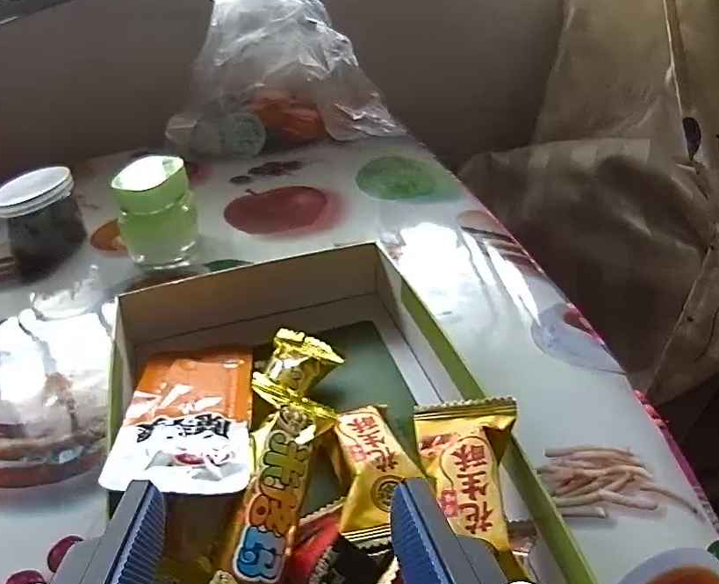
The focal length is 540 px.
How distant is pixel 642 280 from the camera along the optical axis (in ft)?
1.778

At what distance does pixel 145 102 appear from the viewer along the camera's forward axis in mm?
587

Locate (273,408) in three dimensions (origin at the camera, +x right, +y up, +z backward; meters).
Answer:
(-0.032, -0.044, -0.198)

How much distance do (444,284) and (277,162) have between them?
25.2 cm

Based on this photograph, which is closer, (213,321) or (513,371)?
(513,371)

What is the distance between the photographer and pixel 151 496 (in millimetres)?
103

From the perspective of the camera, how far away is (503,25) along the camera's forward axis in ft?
2.097

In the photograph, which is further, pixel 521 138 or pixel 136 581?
pixel 521 138

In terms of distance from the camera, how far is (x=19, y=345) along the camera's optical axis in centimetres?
29.5

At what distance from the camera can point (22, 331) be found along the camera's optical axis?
1.008ft

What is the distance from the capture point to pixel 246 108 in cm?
50.9

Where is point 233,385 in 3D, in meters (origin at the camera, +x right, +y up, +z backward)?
(-0.057, -0.042, -0.236)

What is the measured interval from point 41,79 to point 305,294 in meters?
0.496

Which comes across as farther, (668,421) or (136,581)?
(668,421)

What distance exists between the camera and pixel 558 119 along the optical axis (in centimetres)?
65.2

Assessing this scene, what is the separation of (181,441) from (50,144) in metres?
0.552

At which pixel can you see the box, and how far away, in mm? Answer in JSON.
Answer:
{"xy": [460, 369], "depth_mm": 223}

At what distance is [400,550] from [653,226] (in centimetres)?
55.8
